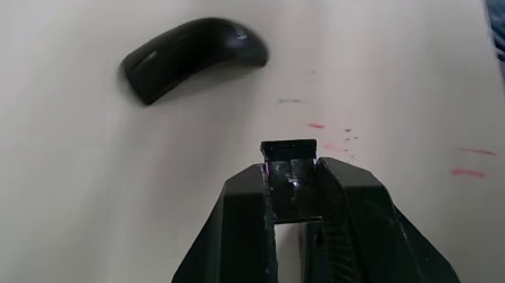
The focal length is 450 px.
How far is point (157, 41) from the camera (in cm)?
32.0
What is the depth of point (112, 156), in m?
0.279
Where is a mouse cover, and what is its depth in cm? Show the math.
Location: (192, 58)
Edge pixels: (124, 78), (256, 34)
Span in pixels = sqrt((256 - 124)^2 + (78 - 34)^2) = 139 px
Physical span: about 10.0 cm
Distance = focal length * physical span / span in pixels = 450 * 10.0 / 139 = 32.4 cm
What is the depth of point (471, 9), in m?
0.385
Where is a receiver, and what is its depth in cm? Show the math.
Location: (287, 166)
Edge pixels: (288, 141), (293, 222)
Span in pixels = sqrt((293 - 288)^2 + (222 - 141)^2) = 81 px
Physical span: about 1.9 cm
Distance = focal length * physical span / span in pixels = 450 * 1.9 / 81 = 10.6 cm
